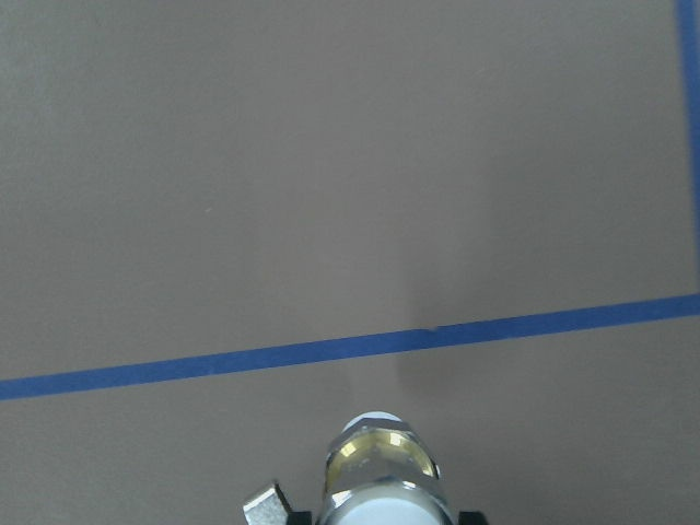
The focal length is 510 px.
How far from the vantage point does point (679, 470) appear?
245mm

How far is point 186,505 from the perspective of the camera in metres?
0.255

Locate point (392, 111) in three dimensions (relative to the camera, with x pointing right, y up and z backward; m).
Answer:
(0.020, 0.074, -0.245)

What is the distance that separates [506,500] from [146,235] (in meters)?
0.221

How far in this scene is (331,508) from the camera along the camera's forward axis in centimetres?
14.7

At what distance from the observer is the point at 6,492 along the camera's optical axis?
25.9 centimetres

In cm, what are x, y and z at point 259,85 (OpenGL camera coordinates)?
(-4.4, 8.7, -24.7)

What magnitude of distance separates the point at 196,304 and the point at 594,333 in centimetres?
19.5

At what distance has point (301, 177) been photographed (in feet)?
0.811

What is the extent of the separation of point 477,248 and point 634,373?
9.7 cm

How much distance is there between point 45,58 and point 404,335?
0.734 feet

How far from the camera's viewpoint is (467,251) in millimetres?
246

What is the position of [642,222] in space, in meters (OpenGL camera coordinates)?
(0.140, 0.020, -0.242)

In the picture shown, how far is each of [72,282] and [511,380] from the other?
0.729 ft

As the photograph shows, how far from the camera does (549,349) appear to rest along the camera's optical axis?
0.806 feet

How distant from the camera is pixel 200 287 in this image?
251 millimetres

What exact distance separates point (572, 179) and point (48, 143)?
10.12 inches

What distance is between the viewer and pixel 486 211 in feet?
0.803
